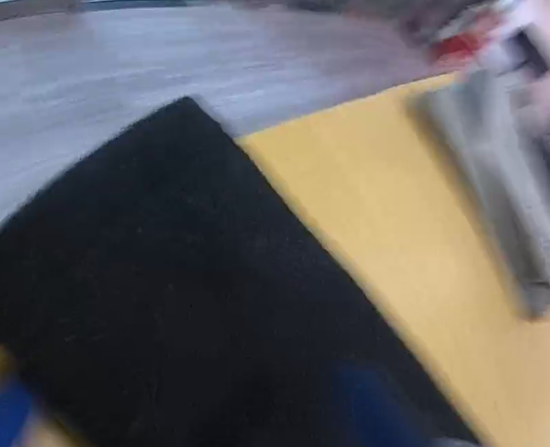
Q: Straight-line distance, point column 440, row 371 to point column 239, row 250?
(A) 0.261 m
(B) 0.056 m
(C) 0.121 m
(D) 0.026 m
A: C
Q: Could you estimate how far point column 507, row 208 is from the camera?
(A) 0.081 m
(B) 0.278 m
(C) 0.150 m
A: B
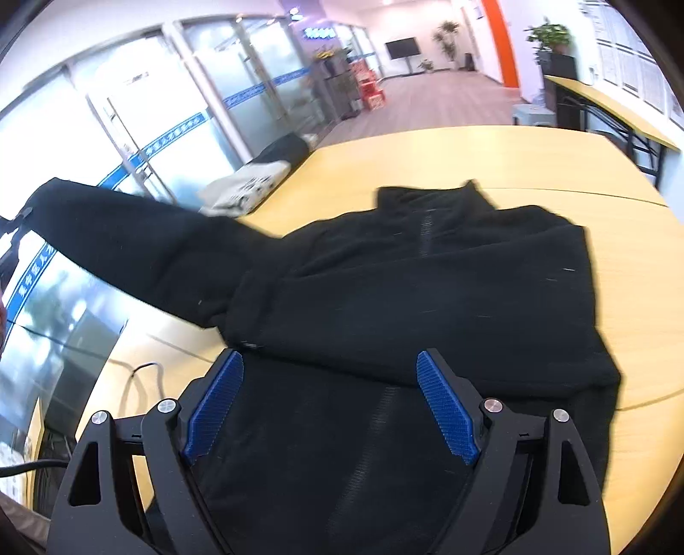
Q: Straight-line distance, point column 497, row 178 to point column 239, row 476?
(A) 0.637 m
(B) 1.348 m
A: A
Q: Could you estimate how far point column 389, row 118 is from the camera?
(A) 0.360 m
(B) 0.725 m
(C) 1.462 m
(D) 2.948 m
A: D
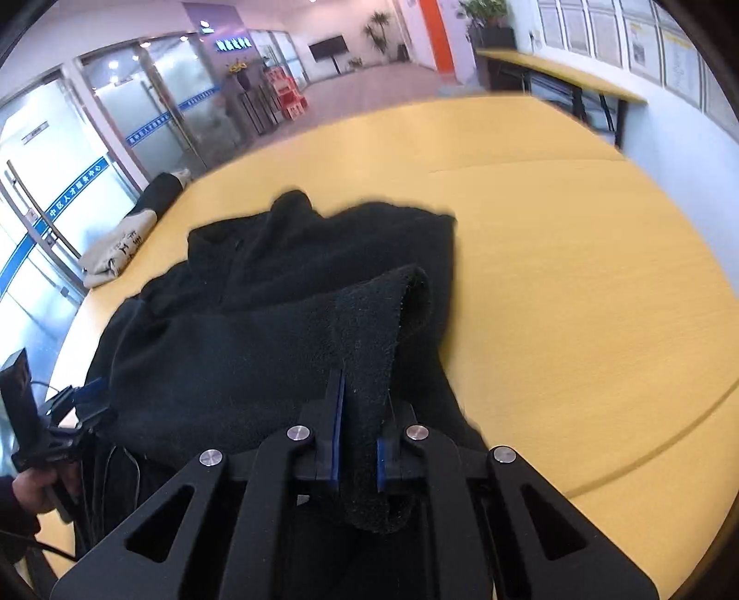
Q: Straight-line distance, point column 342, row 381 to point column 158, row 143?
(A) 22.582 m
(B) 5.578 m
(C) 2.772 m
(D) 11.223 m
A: C
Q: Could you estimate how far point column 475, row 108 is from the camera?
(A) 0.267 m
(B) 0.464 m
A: B
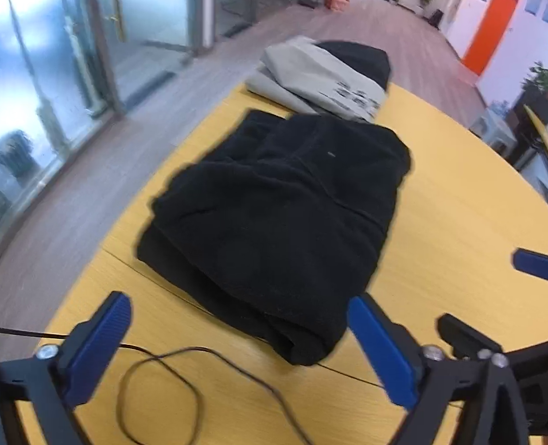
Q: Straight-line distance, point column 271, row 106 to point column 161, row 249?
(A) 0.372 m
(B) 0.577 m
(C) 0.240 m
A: A
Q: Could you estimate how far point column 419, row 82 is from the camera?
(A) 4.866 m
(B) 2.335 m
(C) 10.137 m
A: B
